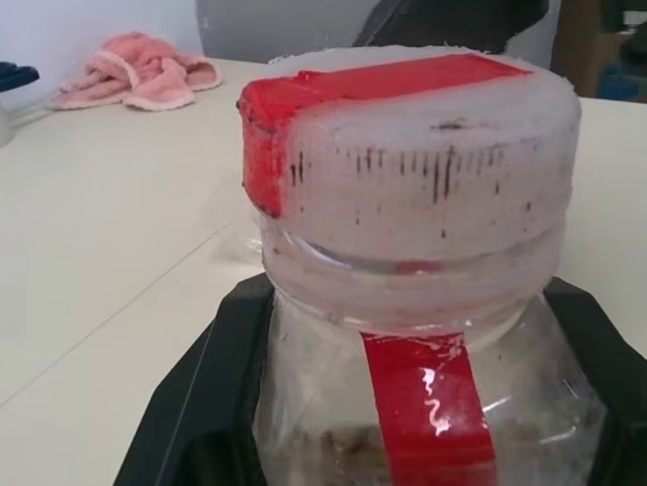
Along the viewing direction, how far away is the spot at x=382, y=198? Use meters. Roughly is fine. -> 0.06 m
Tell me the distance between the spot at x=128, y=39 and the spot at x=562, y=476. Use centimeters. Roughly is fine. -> 79 cm
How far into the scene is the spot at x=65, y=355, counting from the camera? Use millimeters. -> 284 mm
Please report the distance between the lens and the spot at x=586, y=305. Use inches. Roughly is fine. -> 3 in
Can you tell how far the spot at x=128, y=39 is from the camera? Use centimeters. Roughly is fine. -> 72 cm
